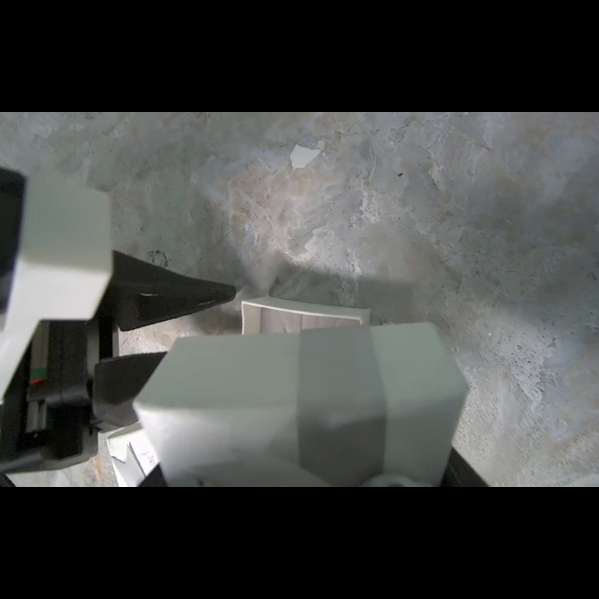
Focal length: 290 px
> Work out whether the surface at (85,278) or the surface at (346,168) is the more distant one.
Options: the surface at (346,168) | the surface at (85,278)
the surface at (346,168)
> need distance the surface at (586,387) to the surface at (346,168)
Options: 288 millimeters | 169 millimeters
169 millimeters
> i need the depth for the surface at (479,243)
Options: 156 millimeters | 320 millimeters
156 millimeters
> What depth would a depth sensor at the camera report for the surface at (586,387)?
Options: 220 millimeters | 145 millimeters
145 millimeters
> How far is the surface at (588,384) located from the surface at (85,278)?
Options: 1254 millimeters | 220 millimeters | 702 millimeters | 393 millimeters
220 millimeters
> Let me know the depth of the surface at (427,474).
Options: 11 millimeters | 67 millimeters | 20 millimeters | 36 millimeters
67 millimeters
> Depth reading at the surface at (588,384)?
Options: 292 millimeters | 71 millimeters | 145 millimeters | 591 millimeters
145 millimeters
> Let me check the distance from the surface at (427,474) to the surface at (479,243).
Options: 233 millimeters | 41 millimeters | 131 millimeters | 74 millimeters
131 millimeters
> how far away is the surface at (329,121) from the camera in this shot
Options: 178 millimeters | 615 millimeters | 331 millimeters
178 millimeters
